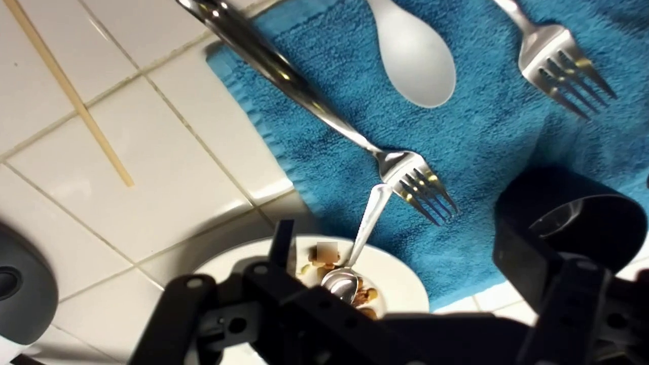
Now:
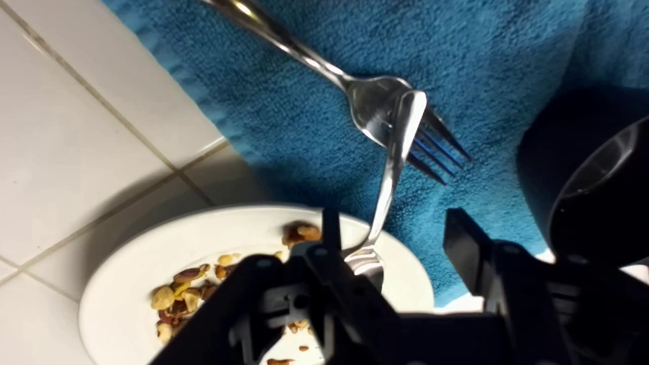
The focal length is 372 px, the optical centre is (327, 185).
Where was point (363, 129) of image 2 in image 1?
[385, 182]
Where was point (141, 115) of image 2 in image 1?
[238, 161]
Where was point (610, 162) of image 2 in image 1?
[563, 219]
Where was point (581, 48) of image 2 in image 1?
[542, 143]
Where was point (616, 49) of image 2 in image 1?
[567, 145]
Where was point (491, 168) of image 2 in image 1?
[476, 215]
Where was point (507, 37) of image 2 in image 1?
[491, 133]
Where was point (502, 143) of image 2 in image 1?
[484, 199]
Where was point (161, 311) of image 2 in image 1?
hidden
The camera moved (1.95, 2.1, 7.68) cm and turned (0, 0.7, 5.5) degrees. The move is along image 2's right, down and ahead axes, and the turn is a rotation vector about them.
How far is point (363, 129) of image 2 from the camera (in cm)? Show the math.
Match in image 1: (385, 182)
Lens distortion: small
Without the rotation = (385, 182) rotated by (0, -0.7, -5.5) degrees = (380, 177)
Parallax in y = 177 − 129 = 48 px
Pixels from centre = 177 − 185 = -8 px
Depth = (focal length × move down − pixels from centre × move ahead) ÷ parallax = (372 × 2.1 − (-8) × 7.68) ÷ 48 = (781.2 − (-61.44)) ÷ 48 = 842.64 ÷ 48 = 17.6 cm
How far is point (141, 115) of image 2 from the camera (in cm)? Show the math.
Match in image 1: (238, 161)
Lens distortion: small
Without the rotation = (238, 161) rotated by (0, -0.7, -5.5) degrees = (231, 170)
Parallax in x = 231 − 141 = 90 px
Pixels from centre = 231 − 327 = -96 px
Depth = (focal length × move right − pixels from centre × move ahead) ÷ parallax = (372 × 1.95 − (-96) × 7.68) ÷ 90 = (725.4 − (-737.28)) ÷ 90 = 1462.68 ÷ 90 = 16.3 cm
